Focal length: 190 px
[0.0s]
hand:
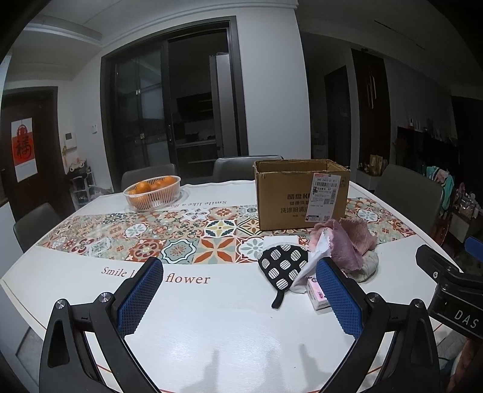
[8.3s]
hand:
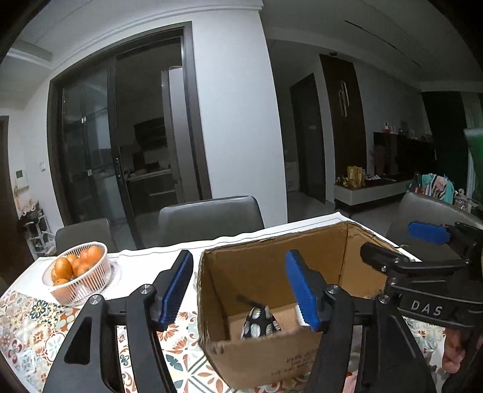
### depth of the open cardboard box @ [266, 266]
10 inches

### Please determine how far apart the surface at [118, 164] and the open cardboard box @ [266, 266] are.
59 inches

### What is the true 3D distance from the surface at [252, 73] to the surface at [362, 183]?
77 inches

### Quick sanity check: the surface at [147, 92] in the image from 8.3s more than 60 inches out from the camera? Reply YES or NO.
YES

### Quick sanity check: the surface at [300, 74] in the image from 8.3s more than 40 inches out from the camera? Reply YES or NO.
YES

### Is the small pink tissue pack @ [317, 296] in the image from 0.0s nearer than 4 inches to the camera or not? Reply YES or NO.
NO

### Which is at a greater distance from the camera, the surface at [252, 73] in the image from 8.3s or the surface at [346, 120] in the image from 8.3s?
The surface at [346, 120] in the image from 8.3s

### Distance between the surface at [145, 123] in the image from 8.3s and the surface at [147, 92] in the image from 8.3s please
25 inches

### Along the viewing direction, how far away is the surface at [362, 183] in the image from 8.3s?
82 inches

